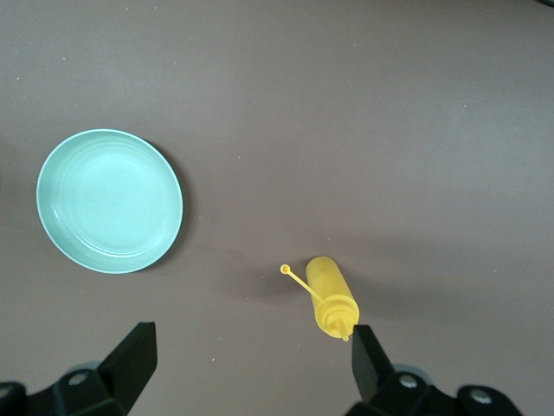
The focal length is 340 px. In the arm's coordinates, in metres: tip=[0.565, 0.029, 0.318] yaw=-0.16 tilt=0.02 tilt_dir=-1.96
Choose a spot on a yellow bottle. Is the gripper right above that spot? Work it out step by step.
Yellow bottle: pixel (335, 307)
Going straight down, the gripper lands at: (270, 220)
Offset right in the picture ≈ 0.068 m
Offset up in the picture ≈ -0.065 m
Picture right, in the arm's axes = (cos(yaw), sin(yaw)) = (cos(-0.16), sin(-0.16)) = (0.987, -0.159)
Picture up, in the arm's axes = (-sin(yaw), cos(yaw)) = (0.159, 0.987)
Move = offset right × picture right + offset up × picture up = 0.068 × (0.987, -0.159) + (-0.065) × (0.159, 0.987) = (0.057, -0.075) m
New position = tip + move = (0.565, 0.029) + (0.057, -0.075) = (0.622, -0.046) m
Distance to move = √(0.057² + (-0.075)²) = 0.094 m
Lined up (within 0.02 m)? 0.094 ≥ 0.02, so no
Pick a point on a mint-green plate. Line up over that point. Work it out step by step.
Mint-green plate: pixel (110, 199)
Going straight down, the gripper lands at: (270, 220)
Offset right in the picture ≈ -0.226 m
Offset up in the picture ≈ 0.032 m
Picture right, in the arm's axes = (cos(yaw), sin(yaw)) = (cos(-0.16), sin(-0.16)) = (0.987, -0.159)
Picture up, in the arm's axes = (-sin(yaw), cos(yaw)) = (0.159, 0.987)
Move = offset right × picture right + offset up × picture up = -0.226 × (0.987, -0.159) + 0.032 × (0.159, 0.987) = (-0.218, 0.068) m
New position = tip + move = (0.565, 0.029) + (-0.218, 0.068) = (0.347, 0.097) m
Distance to move = √((-0.218)² + 0.068²) = 0.228 m
Lined up to begin with (within 0.02 m)? 0.228 ≥ 0.02, so no
